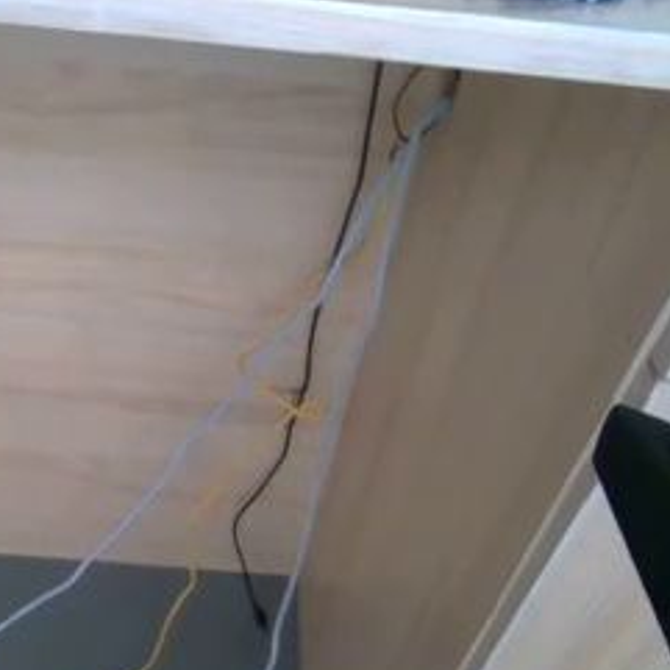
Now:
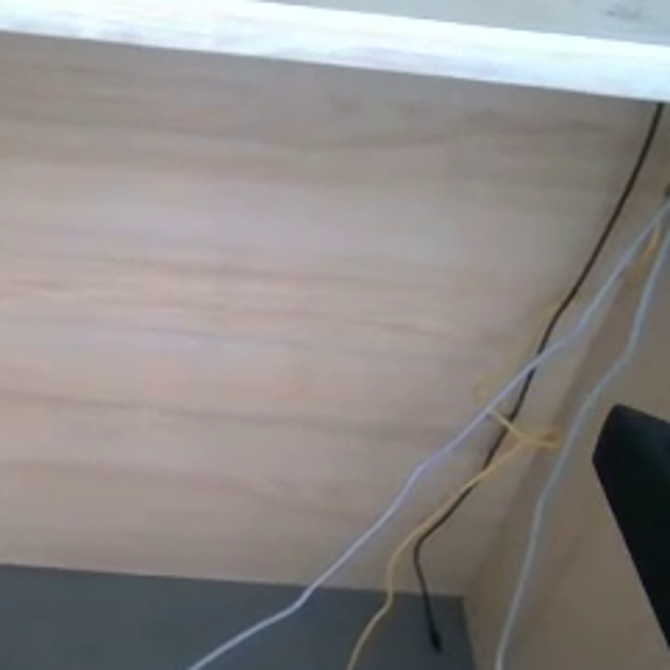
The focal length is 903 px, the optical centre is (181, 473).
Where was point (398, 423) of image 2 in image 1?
[189, 398]
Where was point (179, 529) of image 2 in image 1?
out of view
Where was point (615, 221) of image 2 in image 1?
[359, 189]
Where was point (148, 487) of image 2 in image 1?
out of view
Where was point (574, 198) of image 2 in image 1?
[313, 166]
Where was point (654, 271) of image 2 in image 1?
[400, 240]
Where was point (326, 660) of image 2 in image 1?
[144, 638]
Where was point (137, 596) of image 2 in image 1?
out of view
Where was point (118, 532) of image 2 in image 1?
out of view
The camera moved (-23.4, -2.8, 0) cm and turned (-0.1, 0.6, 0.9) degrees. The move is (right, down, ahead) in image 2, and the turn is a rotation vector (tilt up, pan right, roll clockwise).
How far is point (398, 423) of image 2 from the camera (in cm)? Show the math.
Same point in image 1: (189, 398)
Lens distortion: small
Without the rotation = (189, 398) rotated by (0.1, -0.6, -0.9) degrees = (178, 396)
Shift in x = 178 - 398 = -220 px
Pixels from centre = 178 - 181 = -3 px
Depth = (focal length * move right - pixels from centre * move ahead) / shift = (903 * (-23.4) - (-3) * 0) / (-220) = (-21130.2 - 0) / (-220) = -21130.2 / (-220) = 96.0 cm
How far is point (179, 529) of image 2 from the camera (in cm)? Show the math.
Same point in image 1: out of view, so can't triangulate
Estimated depth: about 109.7 cm
